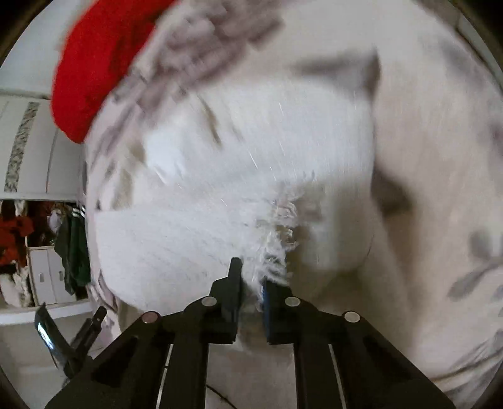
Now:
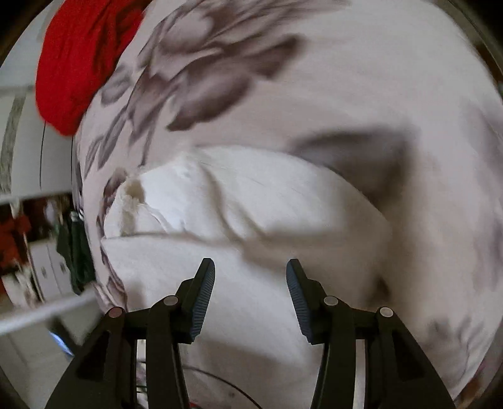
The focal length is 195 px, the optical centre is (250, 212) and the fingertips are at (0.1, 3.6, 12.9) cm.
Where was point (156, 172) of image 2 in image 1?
[158, 129]
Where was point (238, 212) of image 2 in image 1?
[231, 129]
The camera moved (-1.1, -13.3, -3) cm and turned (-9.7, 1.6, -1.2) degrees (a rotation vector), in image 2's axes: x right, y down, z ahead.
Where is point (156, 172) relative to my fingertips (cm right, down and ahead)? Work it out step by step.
In image 1: (158, 129)
Lens distortion: too large to triangulate
Depth by eye: about 30.1 cm
Right of the camera: about -16.2 cm
Down from the camera: about -6.7 cm
Offset = (right, down, depth) - fingertips = (-16.2, -6.7, 30.1) - (0.1, 3.6, 12.9) = (-16.3, -10.3, 17.2) cm
Is that point where the fingertips would close? no
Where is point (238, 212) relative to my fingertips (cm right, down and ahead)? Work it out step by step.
In image 1: (231, 129)
Lens distortion: small
Corrected for the turn = (231, 129) rotated by (9.7, -1.6, 1.2) degrees = (226, 86)
Shift in y = 86 - 212 = -126 px
Pixels from centre = 86 - 212 = -126 px
Depth = (focal length * move down - pixels from centre * move ahead) / shift = (195 * (-13.3) - (-126) * (-3)) / (-126) = (-2593.5 - 378) / (-126) = -2971.5 / (-126) = 23.6 cm
Right of the camera = (x - centre x) * depth / focal length = (238 - 250) * 23.6 / 195 = -1.5 cm
Down from the camera = (y - centre y) * depth / focal length = (212 - 212) * 23.6 / 195 = 0.0 cm
Offset = (right, down, depth) - fingertips = (-1.5, 0.0, 23.6) - (0.1, 3.6, 12.9) = (-1.6, -3.6, 10.7) cm
Is that point where the fingertips would close? no
